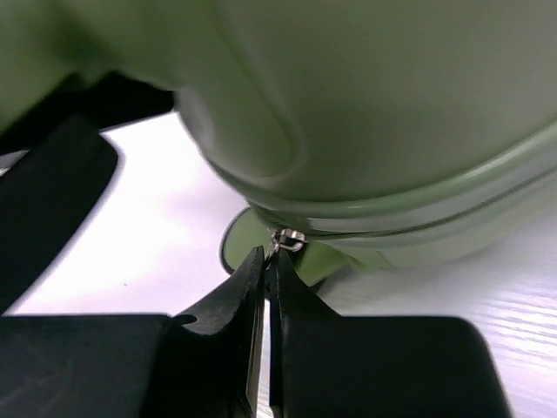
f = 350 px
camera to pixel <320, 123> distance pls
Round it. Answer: Pixel <320, 123> sits about 8 cm away.
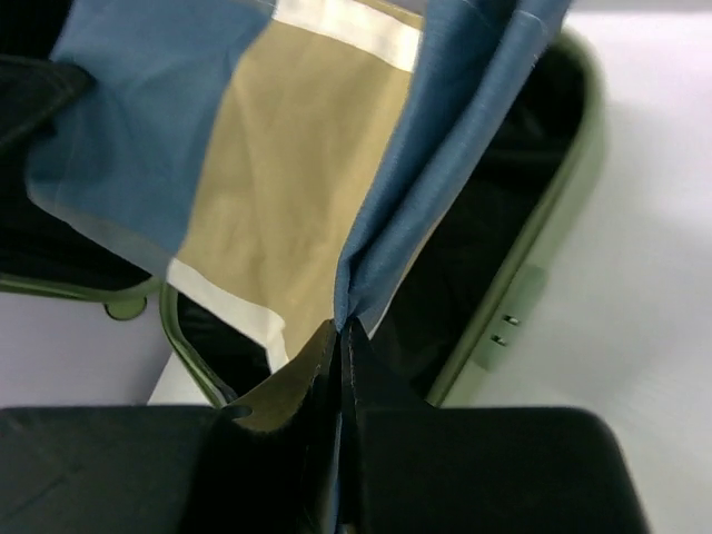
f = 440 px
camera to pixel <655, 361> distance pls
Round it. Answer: Pixel <655, 361> sits about 32 cm away.
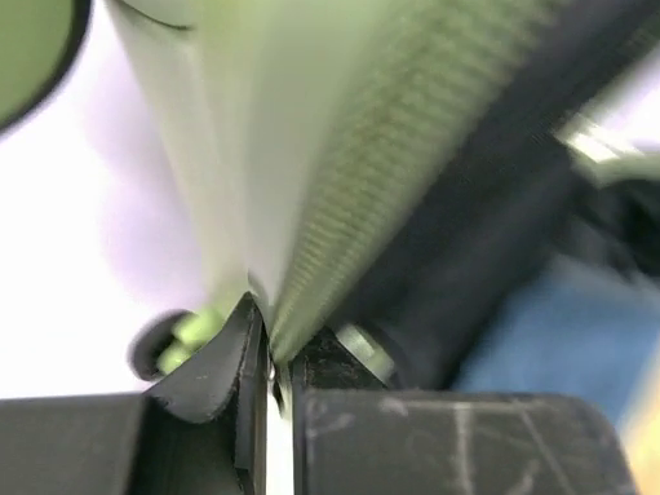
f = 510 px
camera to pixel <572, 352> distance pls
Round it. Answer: Pixel <572, 352> sits about 35 cm away.
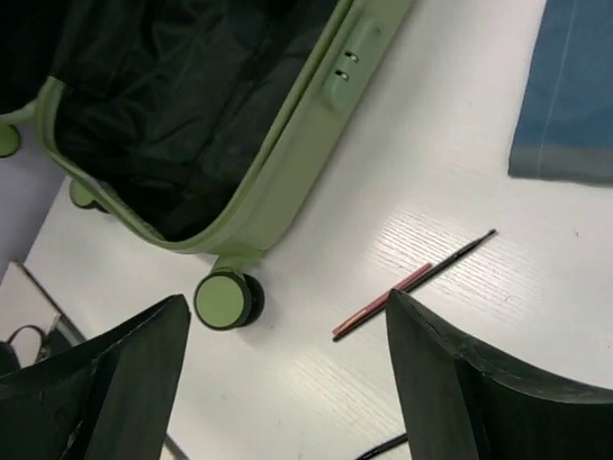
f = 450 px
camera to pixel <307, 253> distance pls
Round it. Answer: Pixel <307, 253> sits about 43 cm away.
